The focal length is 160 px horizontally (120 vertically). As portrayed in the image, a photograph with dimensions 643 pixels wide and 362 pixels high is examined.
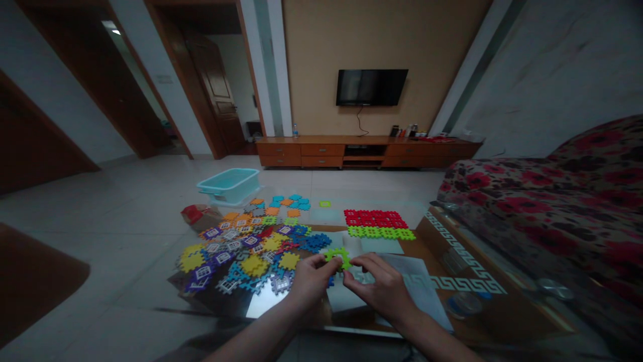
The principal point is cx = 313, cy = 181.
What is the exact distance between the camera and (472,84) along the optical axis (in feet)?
5.13

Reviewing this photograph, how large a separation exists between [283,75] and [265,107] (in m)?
0.47

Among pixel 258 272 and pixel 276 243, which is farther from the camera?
pixel 276 243

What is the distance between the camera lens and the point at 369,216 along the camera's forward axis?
0.63 metres

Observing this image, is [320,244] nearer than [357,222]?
Yes

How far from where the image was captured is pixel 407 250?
0.84 metres

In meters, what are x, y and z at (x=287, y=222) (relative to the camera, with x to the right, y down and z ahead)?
(-0.099, 0.213, 0.603)

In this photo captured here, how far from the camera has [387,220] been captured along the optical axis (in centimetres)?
60.4

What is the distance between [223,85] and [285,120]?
1.50 metres

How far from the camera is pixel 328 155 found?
1.81m

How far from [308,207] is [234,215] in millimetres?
311

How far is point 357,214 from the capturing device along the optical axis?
2.103ft

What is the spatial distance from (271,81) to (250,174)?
1663 mm

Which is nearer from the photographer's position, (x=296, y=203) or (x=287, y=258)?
(x=287, y=258)

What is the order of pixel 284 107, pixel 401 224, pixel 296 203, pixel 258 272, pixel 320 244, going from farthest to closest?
pixel 284 107
pixel 296 203
pixel 401 224
pixel 320 244
pixel 258 272

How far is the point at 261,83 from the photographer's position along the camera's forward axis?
5.559 ft

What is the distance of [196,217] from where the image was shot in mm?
1015

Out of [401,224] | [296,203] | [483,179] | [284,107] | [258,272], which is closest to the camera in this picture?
[258,272]

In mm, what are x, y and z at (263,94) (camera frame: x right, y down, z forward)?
(-571, -1295, 1782)

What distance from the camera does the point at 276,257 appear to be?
0.45 meters

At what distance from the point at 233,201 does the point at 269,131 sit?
68.43 inches

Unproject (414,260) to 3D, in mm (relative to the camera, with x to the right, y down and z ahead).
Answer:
(499, 521, 762)

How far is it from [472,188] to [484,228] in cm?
30.8
